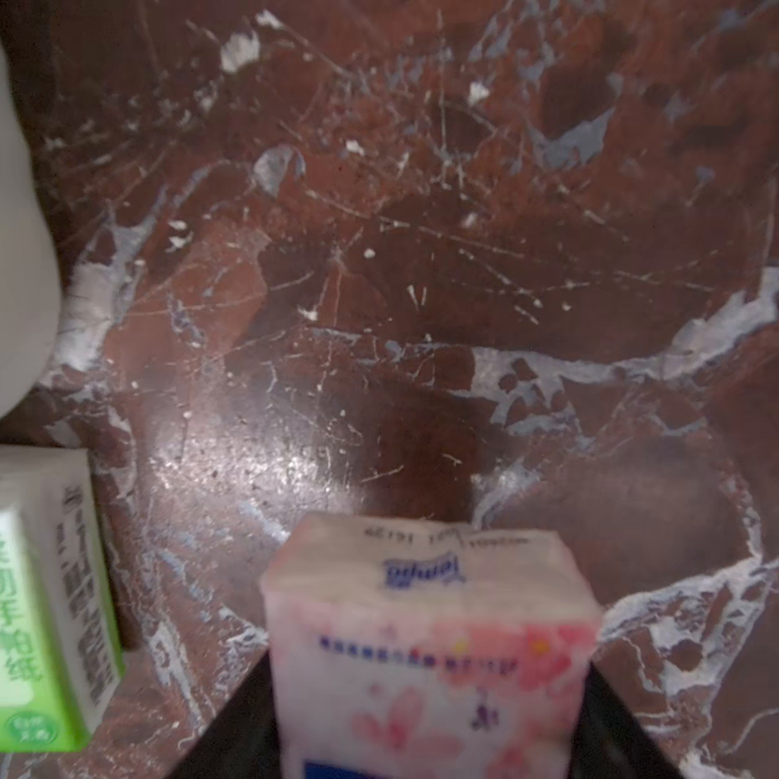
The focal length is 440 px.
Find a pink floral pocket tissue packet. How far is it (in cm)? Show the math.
Pixel: (432, 626)
Endpoints: (270, 646), (595, 646)
Size in the image = 595 - 270 = 325 px
Physical size ≈ 4.9 cm
Distance = focal length * physical size / size in the image = 440 * 4.9 / 325 = 6.6 cm
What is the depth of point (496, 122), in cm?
10.1
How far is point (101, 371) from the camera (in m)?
0.115
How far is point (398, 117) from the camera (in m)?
0.100
